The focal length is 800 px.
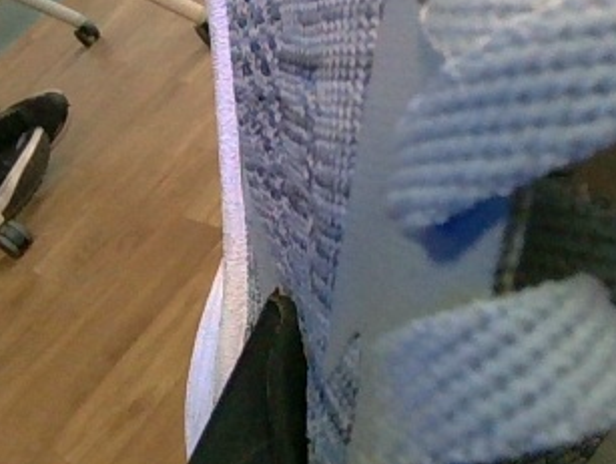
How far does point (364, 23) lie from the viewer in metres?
0.068

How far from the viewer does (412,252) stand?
0.063 meters

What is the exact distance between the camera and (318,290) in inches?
3.02

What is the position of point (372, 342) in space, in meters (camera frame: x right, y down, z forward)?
(0.005, 0.009, 0.066)

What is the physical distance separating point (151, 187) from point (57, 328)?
0.963 ft

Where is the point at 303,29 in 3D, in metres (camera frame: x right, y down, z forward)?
(0.000, -0.020, 0.078)

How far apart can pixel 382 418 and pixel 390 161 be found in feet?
0.064

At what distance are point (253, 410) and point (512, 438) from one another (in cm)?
2.8

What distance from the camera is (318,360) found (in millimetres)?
76

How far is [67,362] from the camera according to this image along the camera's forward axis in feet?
3.485

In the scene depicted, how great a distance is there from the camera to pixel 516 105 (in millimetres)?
54

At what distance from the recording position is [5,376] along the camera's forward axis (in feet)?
3.615

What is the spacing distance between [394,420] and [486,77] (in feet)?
0.084

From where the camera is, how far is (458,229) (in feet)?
0.194

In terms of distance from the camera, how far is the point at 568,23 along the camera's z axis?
0.050 metres

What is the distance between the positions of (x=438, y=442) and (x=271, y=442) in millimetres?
19

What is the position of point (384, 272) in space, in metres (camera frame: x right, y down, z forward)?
(0.006, 0.003, 0.066)
